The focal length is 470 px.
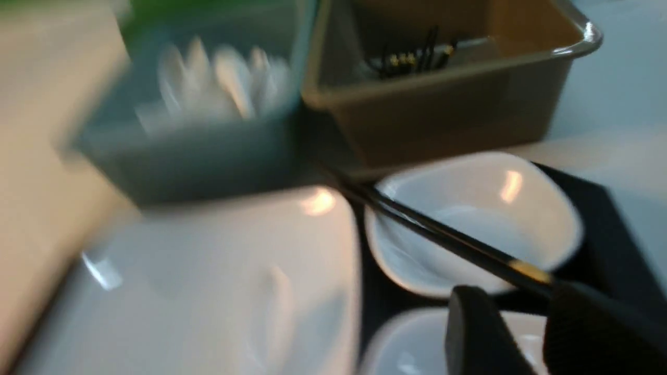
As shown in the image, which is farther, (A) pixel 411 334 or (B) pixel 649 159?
(B) pixel 649 159

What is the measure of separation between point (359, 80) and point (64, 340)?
408 millimetres

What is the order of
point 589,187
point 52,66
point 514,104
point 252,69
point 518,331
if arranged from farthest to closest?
point 52,66, point 252,69, point 514,104, point 589,187, point 518,331

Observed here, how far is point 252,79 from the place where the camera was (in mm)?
497

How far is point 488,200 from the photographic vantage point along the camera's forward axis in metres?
0.350

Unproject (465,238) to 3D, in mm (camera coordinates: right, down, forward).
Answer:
(77, 27, 297)

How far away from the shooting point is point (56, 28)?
60.9 cm

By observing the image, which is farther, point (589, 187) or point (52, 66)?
point (52, 66)

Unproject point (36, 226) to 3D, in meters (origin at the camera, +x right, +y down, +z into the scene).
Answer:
(-0.331, 0.033, 0.513)

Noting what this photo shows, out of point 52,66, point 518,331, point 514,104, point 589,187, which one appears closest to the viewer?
point 518,331

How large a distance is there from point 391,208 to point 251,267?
11.9 cm

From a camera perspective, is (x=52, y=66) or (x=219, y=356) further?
(x=52, y=66)

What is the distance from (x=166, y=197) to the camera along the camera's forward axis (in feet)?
1.546

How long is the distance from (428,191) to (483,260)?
0.093 meters

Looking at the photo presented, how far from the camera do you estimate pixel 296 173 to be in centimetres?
46.8

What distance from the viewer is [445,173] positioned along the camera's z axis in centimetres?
36.4

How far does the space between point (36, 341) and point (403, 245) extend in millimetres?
297

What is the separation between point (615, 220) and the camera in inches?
11.32

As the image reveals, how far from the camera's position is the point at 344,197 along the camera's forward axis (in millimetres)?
374

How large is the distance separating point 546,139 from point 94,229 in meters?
0.446

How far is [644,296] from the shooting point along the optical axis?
243mm

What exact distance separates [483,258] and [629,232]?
8.5cm

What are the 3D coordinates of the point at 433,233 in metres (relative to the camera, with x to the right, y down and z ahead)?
(0.060, 0.025, 0.315)
